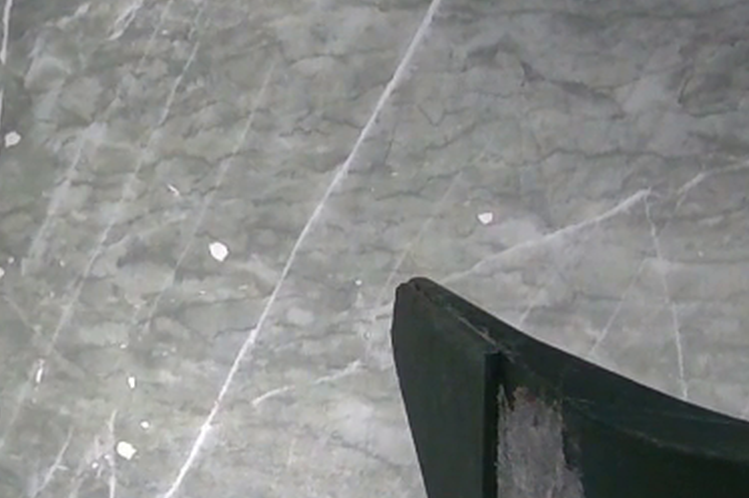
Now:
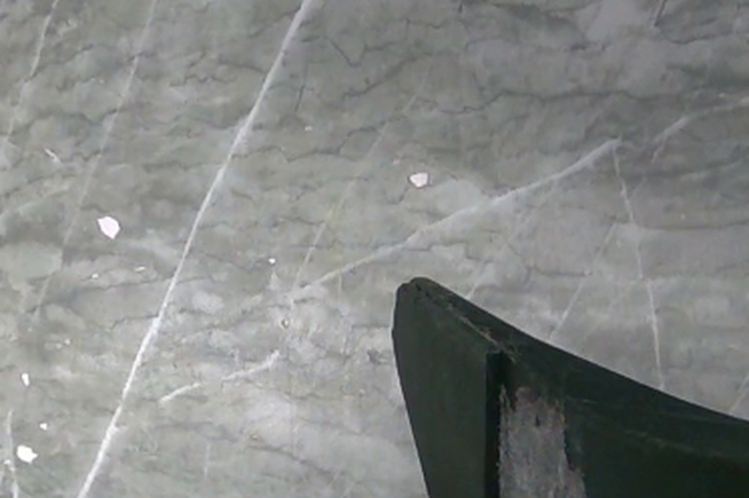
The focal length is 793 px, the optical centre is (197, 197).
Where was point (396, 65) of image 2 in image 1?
[469, 126]
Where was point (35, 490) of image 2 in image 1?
[130, 483]
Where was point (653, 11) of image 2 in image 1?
[676, 91]
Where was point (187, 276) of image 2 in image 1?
[284, 294]
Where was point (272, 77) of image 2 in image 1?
[366, 132]
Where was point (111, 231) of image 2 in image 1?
[220, 255]
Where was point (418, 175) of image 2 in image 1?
[485, 214]
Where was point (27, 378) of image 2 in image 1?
[133, 381]
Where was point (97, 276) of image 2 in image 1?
[204, 293]
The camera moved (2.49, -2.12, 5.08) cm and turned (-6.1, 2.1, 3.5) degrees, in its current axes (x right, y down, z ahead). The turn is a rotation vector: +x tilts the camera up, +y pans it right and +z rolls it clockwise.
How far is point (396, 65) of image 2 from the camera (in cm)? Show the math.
Same point in image 1: (469, 126)
Lens distortion: small
With the camera's turn undone = (469, 126) rotated by (6.1, -2.1, -3.5) degrees = (434, 25)
Disparity in y = 25 - 65 = -40 px
Pixels from centre = 25 - 197 = -172 px
Depth = (focal length · move down - pixels from centre · move ahead) / disparity = (793 · (-2.12) - (-172) · 5.08) / (-40) = (-1681.16 - (-873.76)) / (-40) = -807.4 / (-40) = 20.2 cm
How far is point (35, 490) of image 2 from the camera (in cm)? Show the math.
Same point in image 1: (130, 483)
Lens distortion: small
With the camera's turn undone = (130, 483) rotated by (6.1, -2.1, -3.5) degrees = (118, 396)
Disparity in y = 396 - 490 = -94 px
Pixels from centre = 396 - 197 = 199 px
Depth = (focal length · move down - pixels from centre · move ahead) / disparity = (793 · (-2.12) - 199 · 5.08) / (-94) = (-1681.16 - 1010.92) / (-94) = -2692.08 / (-94) = 28.6 cm
